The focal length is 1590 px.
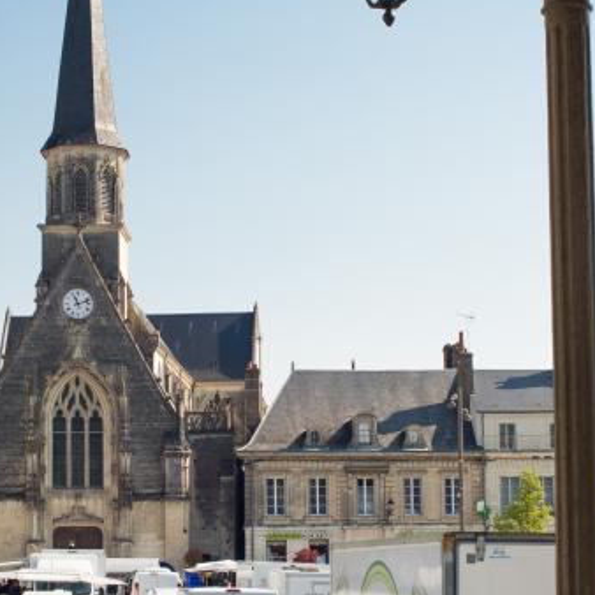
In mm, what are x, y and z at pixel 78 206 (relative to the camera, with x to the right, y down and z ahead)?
(-8754, -3606, 63838)

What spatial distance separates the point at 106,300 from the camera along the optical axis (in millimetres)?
58858

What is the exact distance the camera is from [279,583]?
3308 centimetres

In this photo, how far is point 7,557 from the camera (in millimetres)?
57243

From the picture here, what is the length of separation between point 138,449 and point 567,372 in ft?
174

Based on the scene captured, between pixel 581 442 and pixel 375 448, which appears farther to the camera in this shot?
pixel 375 448

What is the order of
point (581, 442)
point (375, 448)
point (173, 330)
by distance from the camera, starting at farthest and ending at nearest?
point (173, 330)
point (375, 448)
point (581, 442)

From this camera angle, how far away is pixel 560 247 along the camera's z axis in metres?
5.38

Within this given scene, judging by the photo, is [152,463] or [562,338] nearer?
[562,338]

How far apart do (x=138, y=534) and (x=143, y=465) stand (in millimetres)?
2504

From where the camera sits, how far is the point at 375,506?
188ft

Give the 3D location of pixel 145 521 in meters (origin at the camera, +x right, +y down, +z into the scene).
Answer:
(-5.54, 8.16, 57.41)

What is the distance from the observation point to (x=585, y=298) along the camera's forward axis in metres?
5.34

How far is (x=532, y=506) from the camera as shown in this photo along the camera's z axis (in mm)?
52544

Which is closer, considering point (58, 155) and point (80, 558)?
point (80, 558)

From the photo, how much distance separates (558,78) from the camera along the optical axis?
18.0ft

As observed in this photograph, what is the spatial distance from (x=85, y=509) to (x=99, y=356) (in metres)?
5.64

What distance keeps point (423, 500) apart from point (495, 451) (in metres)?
3.16

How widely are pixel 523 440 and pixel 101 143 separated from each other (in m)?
20.7

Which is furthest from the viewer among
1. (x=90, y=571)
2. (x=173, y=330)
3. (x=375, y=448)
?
(x=173, y=330)

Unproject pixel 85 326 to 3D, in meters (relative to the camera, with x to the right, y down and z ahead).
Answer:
(-7.83, 1.08, 58.70)

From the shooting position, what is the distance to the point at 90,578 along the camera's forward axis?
103 feet

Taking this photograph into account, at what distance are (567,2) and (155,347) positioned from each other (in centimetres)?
5685
